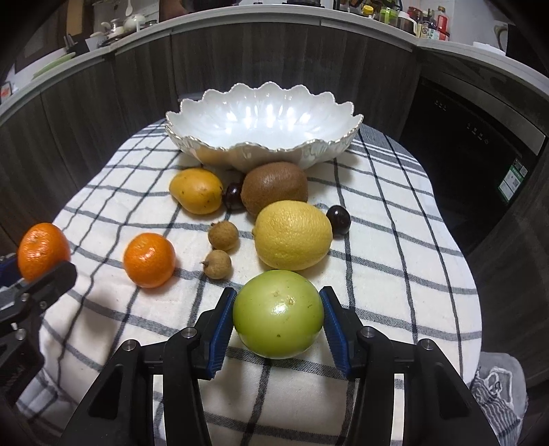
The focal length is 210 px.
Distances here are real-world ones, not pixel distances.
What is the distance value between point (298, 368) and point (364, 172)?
0.26 meters

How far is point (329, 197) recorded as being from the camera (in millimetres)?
236

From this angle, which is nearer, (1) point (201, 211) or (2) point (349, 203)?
(1) point (201, 211)

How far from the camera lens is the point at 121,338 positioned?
119 mm

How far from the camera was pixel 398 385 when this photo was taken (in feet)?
0.36

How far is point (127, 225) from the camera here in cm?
19.2

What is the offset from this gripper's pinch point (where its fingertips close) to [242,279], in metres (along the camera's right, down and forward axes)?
(-0.029, -0.002, 0.037)

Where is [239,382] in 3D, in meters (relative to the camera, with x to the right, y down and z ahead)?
(-0.026, 0.097, 0.115)

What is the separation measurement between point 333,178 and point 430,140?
533 millimetres

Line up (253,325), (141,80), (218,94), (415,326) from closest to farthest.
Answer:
(253,325) < (415,326) < (218,94) < (141,80)

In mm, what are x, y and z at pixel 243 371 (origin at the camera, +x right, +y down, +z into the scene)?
(-23, 91, 120)

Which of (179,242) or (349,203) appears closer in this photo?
(179,242)

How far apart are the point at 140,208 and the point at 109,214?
49 millimetres

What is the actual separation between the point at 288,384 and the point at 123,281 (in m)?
0.16

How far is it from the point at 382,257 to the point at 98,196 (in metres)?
0.37

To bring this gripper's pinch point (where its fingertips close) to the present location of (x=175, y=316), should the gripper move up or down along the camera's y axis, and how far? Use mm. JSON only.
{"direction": "down", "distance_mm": 25}

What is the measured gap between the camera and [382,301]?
0.16 metres

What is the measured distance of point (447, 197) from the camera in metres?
0.43

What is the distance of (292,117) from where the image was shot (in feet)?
1.14

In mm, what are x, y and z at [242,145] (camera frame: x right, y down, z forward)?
(-32, -80, 175)

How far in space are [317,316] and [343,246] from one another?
11.4cm

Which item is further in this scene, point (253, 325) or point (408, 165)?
point (408, 165)

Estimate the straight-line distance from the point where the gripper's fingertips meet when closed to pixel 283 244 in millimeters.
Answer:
34

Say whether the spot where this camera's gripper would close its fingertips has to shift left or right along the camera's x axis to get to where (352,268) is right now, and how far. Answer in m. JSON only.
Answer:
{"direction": "right", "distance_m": 0.065}

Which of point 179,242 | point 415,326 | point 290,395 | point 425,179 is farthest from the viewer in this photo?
point 425,179

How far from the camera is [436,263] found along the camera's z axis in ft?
0.60

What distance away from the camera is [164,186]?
0.23 meters
